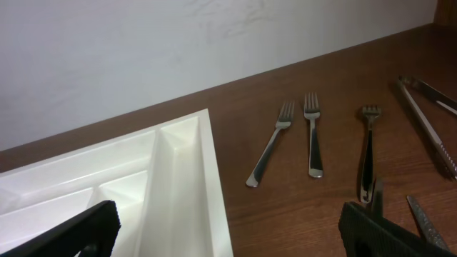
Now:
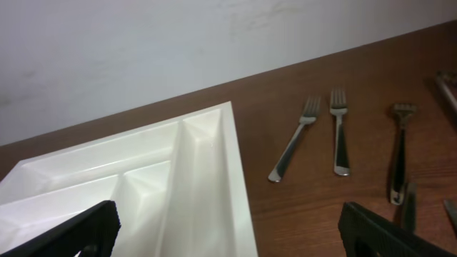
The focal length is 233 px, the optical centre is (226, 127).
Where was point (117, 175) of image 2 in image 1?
[92, 188]
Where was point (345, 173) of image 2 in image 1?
[319, 175]
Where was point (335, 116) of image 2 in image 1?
[308, 120]
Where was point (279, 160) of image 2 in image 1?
[256, 165]
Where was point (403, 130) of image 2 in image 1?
[370, 132]
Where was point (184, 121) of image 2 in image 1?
[162, 129]
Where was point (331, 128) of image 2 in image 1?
[305, 132]
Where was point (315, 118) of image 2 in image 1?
[290, 123]
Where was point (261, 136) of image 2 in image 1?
[239, 142]
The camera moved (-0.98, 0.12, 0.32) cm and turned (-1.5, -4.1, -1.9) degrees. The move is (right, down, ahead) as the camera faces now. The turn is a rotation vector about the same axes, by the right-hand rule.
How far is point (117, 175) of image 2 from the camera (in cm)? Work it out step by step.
Match in image 1: (92, 188)
Lens distortion: small
With the camera's turn undone = (92, 188) rotated by (1.5, 4.1, 1.9) degrees = (112, 175)
Shift in x = 112 − 117 = -5 px, too small to triangulate
Depth ≈ 33.7 cm
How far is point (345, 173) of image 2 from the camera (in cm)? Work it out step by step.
Match in image 1: (319, 175)
Lens distortion: small
With the camera's turn undone = (319, 175) rotated by (1.5, 4.1, 1.9) degrees = (337, 173)
Shift in x = 337 − 345 = -8 px, too small to triangulate
Depth ≈ 28.4 cm
